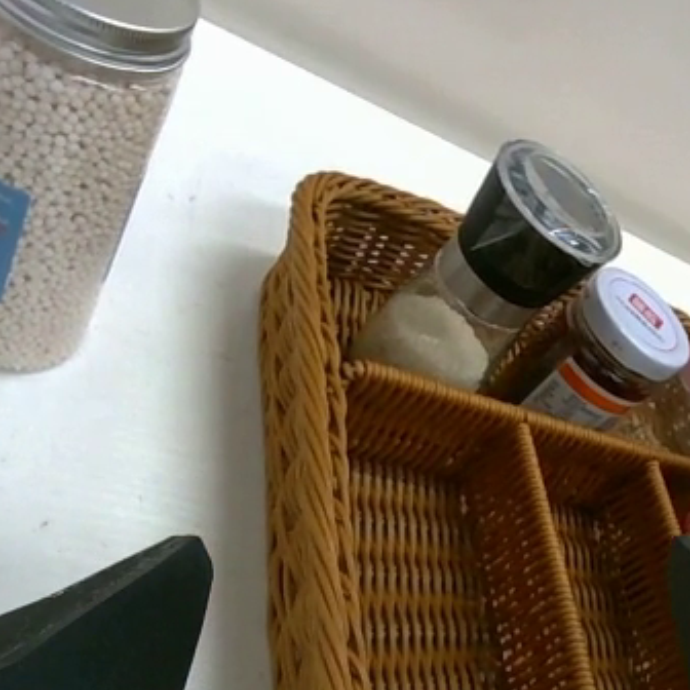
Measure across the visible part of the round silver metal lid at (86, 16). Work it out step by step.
Actual size ~ 4.9 cm
Edges: (5, 16), (198, 16)
Size in the image = 198 - 5 = 193 px
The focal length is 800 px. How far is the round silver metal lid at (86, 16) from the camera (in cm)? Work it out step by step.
Distance from the camera = focal length * actual size / size in the image = 800 * 4.9 / 193 = 20.3 cm
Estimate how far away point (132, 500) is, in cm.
29.8
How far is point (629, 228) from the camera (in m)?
0.73
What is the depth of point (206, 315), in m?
0.37
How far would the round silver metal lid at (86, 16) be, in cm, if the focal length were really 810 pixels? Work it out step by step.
Distance from the camera = focal length * actual size / size in the image = 810 * 4.9 / 193 = 20.6 cm
